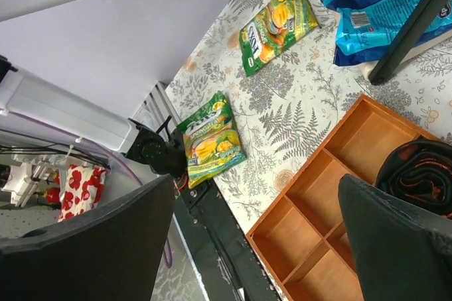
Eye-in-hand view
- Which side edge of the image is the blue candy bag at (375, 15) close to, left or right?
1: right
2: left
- 1
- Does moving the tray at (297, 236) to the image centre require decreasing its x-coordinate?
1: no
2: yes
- 2
